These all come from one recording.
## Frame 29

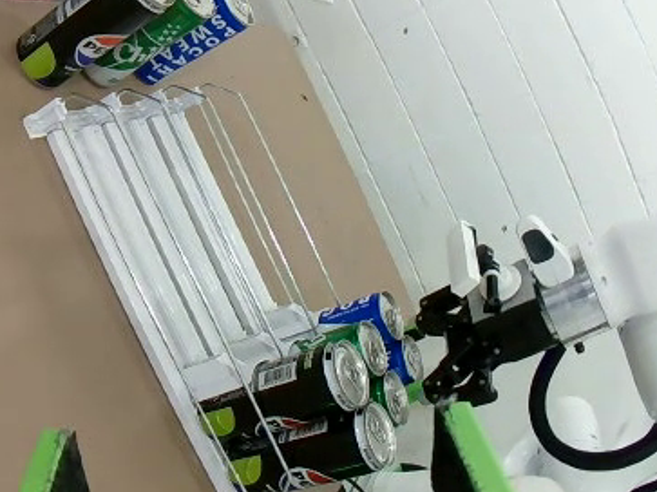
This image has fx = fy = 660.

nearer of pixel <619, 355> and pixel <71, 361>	pixel <71, 361>
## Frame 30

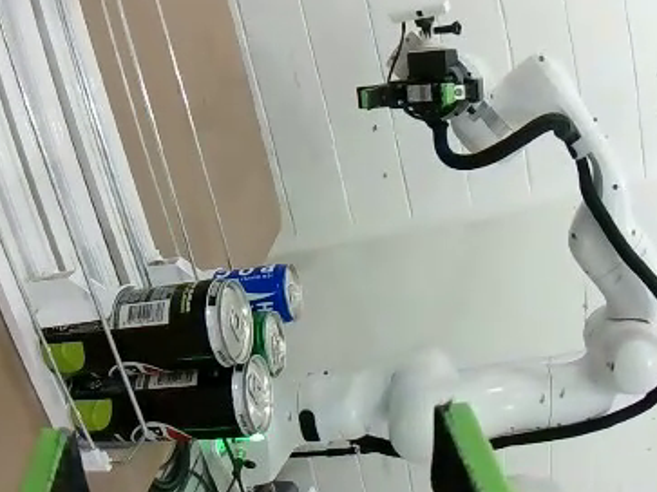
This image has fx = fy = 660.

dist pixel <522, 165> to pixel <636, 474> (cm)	143
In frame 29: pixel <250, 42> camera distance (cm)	95
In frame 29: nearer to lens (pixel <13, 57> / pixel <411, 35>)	pixel <13, 57>
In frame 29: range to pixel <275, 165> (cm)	86
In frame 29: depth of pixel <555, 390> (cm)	208
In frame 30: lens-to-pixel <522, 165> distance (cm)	199
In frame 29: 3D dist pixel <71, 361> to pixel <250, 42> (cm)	64
